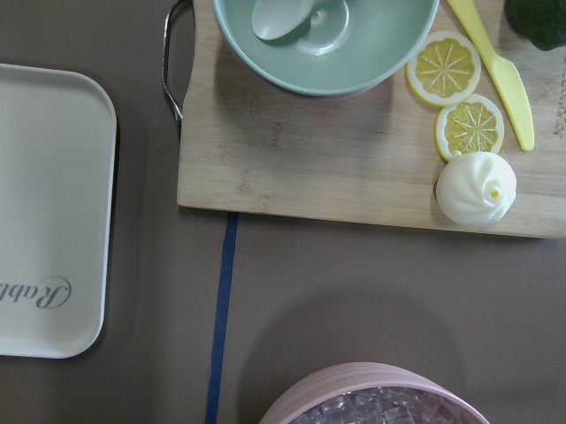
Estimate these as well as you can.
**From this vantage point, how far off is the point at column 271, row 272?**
34 cm.

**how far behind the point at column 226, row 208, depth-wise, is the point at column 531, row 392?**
5 cm.

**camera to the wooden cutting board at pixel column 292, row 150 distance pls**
32 cm.

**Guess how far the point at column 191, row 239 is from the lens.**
33 cm.

